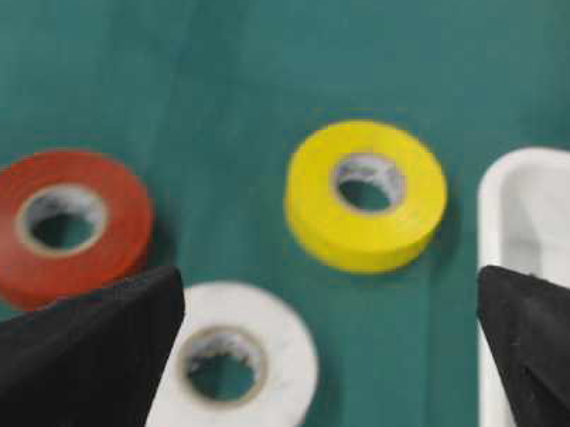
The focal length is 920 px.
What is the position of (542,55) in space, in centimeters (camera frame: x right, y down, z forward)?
(14.1, -8.7, 50.0)

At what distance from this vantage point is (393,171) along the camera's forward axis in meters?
0.422

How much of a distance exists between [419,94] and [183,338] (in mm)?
192

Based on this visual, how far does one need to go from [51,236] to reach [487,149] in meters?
0.213

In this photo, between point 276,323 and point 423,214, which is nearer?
point 276,323

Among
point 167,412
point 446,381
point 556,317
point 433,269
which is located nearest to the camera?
point 556,317

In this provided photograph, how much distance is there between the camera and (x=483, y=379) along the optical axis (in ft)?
1.112

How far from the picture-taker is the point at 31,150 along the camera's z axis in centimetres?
42.2

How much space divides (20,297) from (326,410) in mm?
129

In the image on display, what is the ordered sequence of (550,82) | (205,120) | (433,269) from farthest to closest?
(550,82) → (205,120) → (433,269)

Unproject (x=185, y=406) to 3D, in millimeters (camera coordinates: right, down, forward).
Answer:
(-37, 72, 342)

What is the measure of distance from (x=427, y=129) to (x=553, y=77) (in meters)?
0.087

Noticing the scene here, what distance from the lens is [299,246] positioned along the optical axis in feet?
1.340

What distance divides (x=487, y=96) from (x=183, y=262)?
18.8 cm

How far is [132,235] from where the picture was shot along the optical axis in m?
0.382

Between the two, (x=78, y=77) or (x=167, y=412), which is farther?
(x=78, y=77)

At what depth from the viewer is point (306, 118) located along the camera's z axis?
0.453 metres

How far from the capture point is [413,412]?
1.208 feet

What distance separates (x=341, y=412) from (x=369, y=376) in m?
0.020

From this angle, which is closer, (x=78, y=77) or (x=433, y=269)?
(x=433, y=269)

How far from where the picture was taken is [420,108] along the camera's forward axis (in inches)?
18.36

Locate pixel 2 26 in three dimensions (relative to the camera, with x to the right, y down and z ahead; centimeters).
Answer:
(-13.8, -9.2, 46.3)

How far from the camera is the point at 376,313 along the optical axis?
393mm
